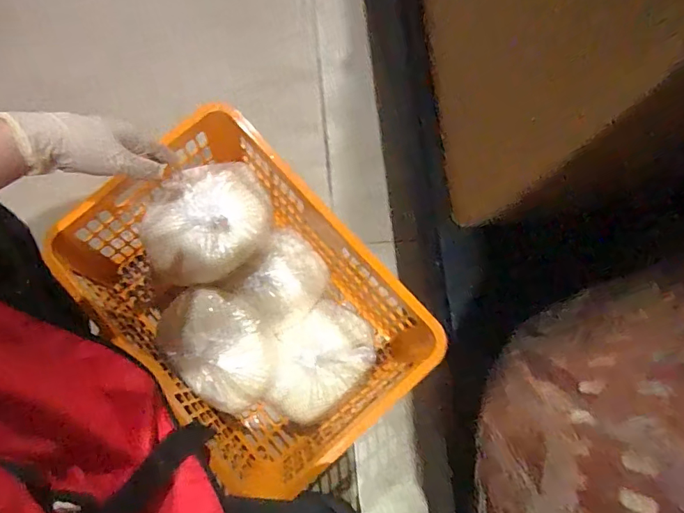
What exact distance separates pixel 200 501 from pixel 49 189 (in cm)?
62.0

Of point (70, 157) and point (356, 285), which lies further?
point (356, 285)

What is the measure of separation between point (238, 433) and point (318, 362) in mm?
180

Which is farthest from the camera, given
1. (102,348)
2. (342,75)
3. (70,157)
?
(342,75)

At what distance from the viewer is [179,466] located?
445 millimetres

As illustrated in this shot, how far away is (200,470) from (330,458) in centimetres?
16.1

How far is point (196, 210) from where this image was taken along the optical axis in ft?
2.158

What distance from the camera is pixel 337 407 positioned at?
70.3 cm

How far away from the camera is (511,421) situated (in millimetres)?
490

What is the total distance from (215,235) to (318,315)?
20.1 cm

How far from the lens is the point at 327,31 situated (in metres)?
0.934

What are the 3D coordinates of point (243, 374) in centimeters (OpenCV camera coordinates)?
(-14.4, 17.2, 66.4)

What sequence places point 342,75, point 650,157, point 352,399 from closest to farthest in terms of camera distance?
point 650,157, point 352,399, point 342,75

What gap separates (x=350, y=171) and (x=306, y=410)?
1.490ft

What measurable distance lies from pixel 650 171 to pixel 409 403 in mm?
430

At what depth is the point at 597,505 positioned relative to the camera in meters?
0.356

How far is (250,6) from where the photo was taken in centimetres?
96.5

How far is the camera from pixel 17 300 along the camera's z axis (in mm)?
408

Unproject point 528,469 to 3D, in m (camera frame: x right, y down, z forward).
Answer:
(0.171, 0.199, 0.454)

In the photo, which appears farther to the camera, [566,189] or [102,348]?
[566,189]

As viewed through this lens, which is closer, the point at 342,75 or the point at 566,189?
the point at 566,189

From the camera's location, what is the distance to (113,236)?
684mm

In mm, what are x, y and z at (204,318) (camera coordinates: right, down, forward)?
(-199, 90, 658)
